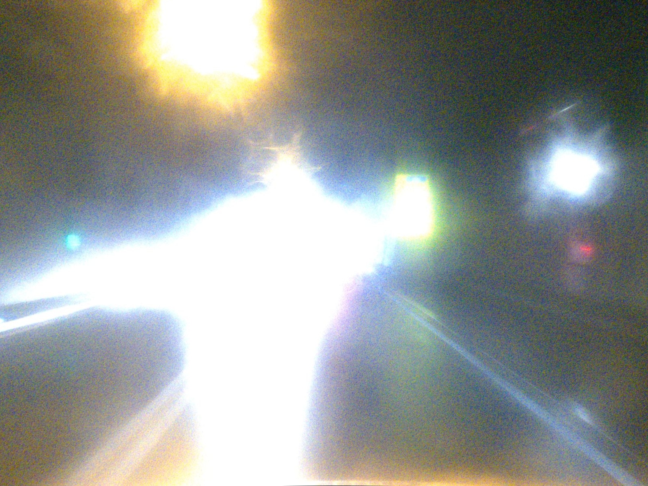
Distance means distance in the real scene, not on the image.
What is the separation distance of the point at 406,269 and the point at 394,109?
304 inches

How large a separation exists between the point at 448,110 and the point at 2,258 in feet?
77.5

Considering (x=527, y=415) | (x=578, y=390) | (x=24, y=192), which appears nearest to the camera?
(x=527, y=415)

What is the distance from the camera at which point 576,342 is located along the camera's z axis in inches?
377

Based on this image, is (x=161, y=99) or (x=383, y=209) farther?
(x=383, y=209)

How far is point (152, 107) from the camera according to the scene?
53.9 ft

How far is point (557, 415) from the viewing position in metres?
5.84

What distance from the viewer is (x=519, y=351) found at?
930 centimetres

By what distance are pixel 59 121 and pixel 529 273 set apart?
13.4 metres

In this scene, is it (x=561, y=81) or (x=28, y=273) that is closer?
(x=561, y=81)

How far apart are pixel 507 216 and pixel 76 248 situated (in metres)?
21.7

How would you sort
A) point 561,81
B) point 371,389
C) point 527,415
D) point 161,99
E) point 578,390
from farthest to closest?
point 371,389 > point 161,99 > point 561,81 > point 578,390 > point 527,415

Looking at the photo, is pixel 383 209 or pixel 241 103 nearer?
pixel 241 103

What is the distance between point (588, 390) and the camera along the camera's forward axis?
6.82 metres

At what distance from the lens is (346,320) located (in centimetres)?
3332

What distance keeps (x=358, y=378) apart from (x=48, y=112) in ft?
70.7

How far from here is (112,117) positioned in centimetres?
1832

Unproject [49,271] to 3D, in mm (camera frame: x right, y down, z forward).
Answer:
(-6570, 649, 15757)

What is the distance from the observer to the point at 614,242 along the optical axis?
13701 mm

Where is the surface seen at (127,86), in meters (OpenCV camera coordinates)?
(-4.54, -3.45, 15.21)

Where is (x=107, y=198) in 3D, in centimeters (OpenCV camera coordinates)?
(-684, -135, 2081)

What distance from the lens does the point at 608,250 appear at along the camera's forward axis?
14.0 m

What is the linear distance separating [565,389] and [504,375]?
0.81m
